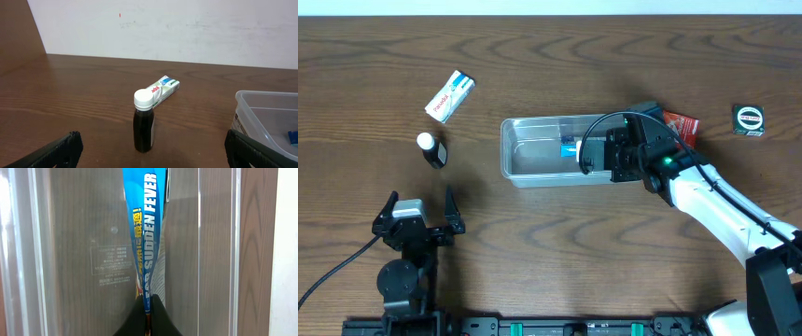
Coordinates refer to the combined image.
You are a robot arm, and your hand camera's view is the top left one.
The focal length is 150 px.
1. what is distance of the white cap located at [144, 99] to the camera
0.227 m
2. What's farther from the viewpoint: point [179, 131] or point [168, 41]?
point [168, 41]
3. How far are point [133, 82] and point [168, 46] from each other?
0.216 m
